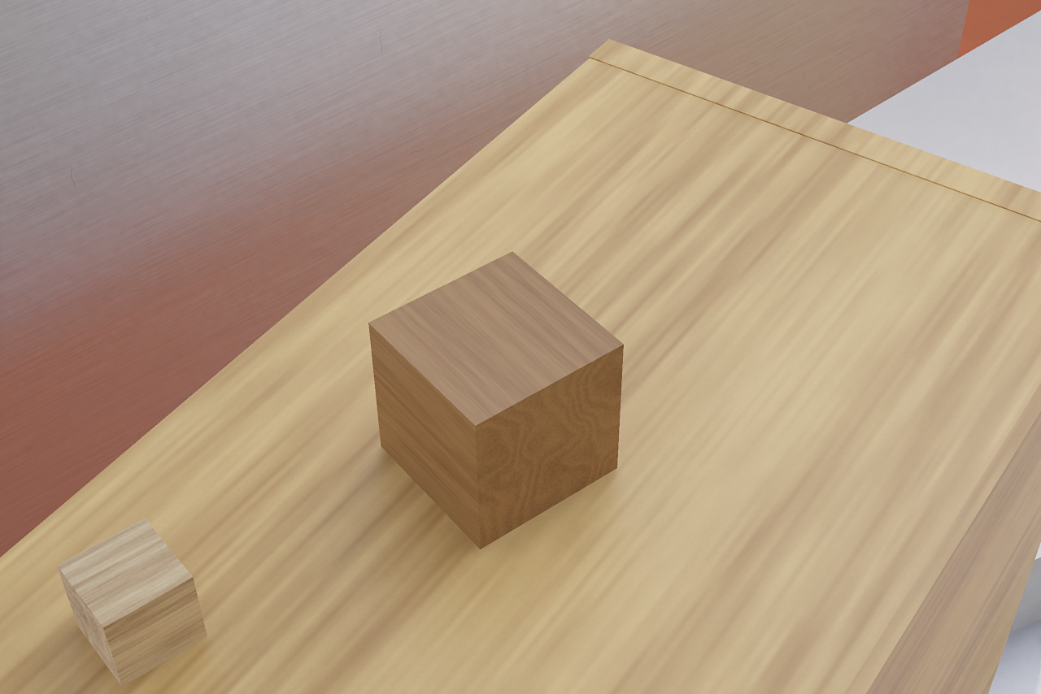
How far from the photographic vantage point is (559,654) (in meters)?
0.364

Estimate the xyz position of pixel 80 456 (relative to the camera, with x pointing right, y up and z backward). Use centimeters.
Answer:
(-26.3, -6.5, -92.9)

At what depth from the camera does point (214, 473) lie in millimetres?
407

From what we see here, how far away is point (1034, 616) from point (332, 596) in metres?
0.461

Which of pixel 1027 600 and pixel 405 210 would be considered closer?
pixel 1027 600

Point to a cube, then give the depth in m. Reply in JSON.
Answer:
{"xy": [497, 396], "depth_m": 0.364}

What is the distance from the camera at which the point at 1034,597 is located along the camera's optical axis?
28.31 inches

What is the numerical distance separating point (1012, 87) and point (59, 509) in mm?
832

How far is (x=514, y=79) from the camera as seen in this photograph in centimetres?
101.1

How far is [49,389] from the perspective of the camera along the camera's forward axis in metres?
0.885

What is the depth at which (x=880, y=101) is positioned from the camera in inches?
52.98

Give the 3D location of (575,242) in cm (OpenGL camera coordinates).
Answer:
(1.7, 3.2, -47.4)

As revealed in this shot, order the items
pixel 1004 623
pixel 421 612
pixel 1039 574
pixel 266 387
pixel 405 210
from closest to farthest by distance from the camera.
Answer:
1. pixel 421 612
2. pixel 266 387
3. pixel 1004 623
4. pixel 1039 574
5. pixel 405 210

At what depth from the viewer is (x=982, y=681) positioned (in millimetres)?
588

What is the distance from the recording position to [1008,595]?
543mm

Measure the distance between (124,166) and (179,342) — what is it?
0.136m

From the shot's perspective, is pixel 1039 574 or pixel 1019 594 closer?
pixel 1019 594

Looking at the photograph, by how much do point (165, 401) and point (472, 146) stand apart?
0.256 m
